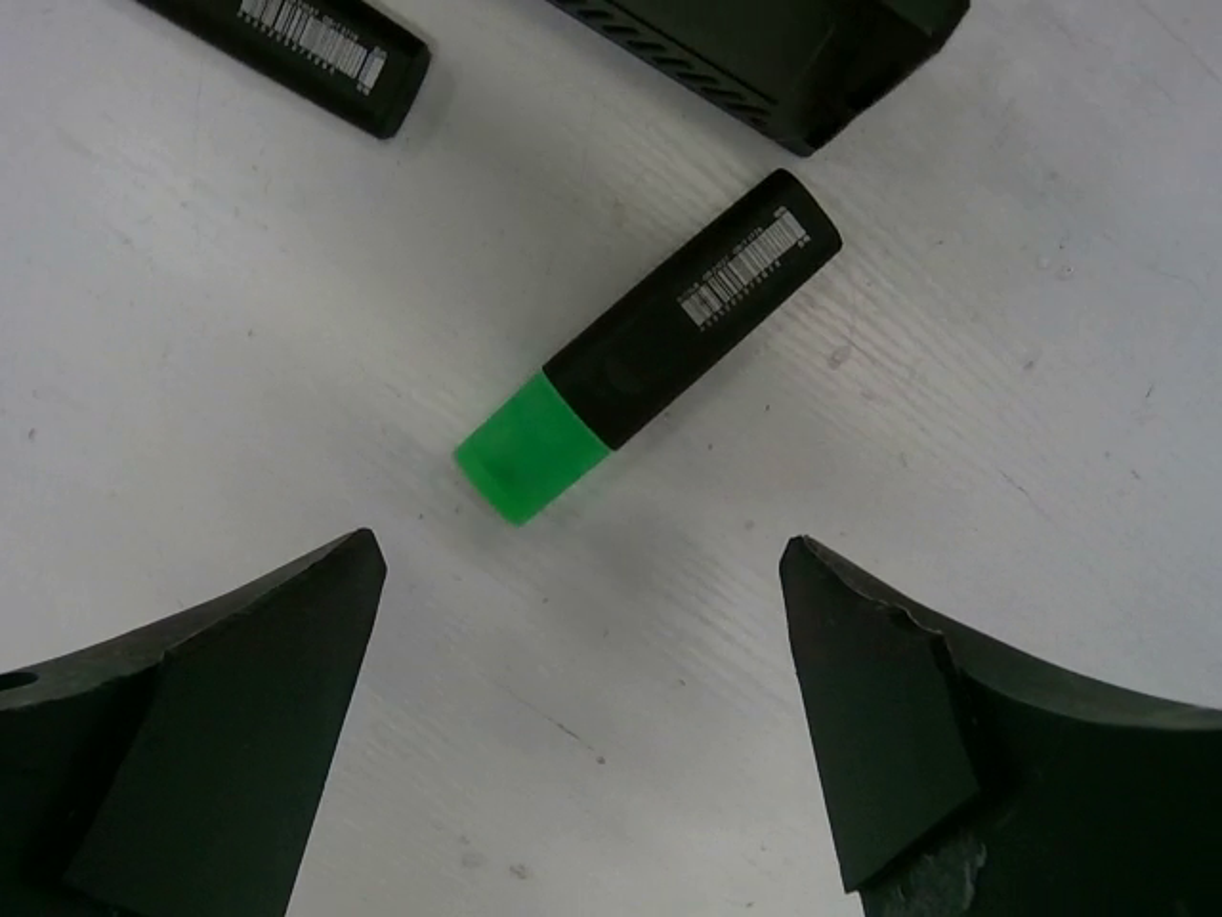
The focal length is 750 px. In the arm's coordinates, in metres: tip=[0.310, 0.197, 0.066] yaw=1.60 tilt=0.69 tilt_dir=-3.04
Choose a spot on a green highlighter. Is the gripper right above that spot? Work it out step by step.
Green highlighter: pixel (648, 344)
Spot straight below the gripper: (599, 494)
Offset right in the image ≈ 0.012 m
Offset up in the image ≈ 0.040 m
Image right, in the arm's axes = (cos(yaw), sin(yaw)) = (cos(1.60), sin(1.60)) = (-0.029, 1.000)
Image up, in the arm's axes = (-sin(yaw), cos(yaw)) = (-1.000, -0.029)
Move = offset right × image right + offset up × image up = 0.012 × (-0.029, 1.000) + 0.040 × (-1.000, -0.029) = (-0.040, 0.011) m
Target = tip + move = (0.310, 0.197) + (-0.040, 0.011) = (0.270, 0.208) m
Length of the move = √((-0.040)² + 0.011²) = 0.041 m
Lined up (within 0.02 m)? 0.041 ≥ 0.02, so no
